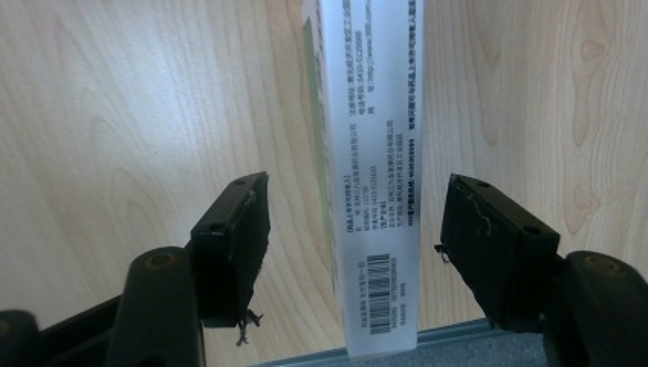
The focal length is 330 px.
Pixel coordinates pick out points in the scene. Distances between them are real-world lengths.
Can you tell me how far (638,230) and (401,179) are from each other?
0.801 feet

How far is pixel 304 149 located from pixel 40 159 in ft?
0.485

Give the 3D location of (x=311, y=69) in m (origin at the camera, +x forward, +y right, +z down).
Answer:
(0.178, -0.006, -0.062)

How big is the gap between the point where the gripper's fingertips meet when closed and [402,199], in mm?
18

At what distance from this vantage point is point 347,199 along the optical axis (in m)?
0.109

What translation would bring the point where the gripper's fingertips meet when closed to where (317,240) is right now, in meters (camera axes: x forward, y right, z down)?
(0.106, -0.013, 0.029)

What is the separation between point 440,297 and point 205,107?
8.19 inches

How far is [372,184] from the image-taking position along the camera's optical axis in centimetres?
10.8

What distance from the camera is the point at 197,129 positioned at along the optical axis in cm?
18.5

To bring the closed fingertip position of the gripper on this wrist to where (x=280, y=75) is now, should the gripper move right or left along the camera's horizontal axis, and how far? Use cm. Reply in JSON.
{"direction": "left", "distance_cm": 3.2}

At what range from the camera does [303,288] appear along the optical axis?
9.12 inches

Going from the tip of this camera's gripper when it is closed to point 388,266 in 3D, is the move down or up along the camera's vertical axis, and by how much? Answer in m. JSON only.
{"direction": "down", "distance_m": 0.022}

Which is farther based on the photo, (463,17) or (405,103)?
(463,17)

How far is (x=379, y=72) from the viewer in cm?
9.5

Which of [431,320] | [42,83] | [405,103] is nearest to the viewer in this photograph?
[405,103]

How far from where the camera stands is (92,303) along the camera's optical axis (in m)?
0.221

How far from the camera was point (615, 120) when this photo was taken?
20.6 centimetres

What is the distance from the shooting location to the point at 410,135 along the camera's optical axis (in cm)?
10.3

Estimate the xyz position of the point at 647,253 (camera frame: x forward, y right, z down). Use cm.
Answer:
(24.8, 24.3, 5.1)

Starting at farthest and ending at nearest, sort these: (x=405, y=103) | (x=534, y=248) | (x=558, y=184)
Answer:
(x=558, y=184)
(x=405, y=103)
(x=534, y=248)

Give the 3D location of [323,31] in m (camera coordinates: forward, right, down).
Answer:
(0.091, 0.000, -0.042)

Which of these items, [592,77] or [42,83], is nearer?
[42,83]

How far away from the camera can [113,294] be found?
0.220 m

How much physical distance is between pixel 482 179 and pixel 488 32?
87 mm

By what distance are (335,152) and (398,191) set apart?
0.025m

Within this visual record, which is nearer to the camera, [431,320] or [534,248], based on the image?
[534,248]

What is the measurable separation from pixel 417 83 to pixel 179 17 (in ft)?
0.431
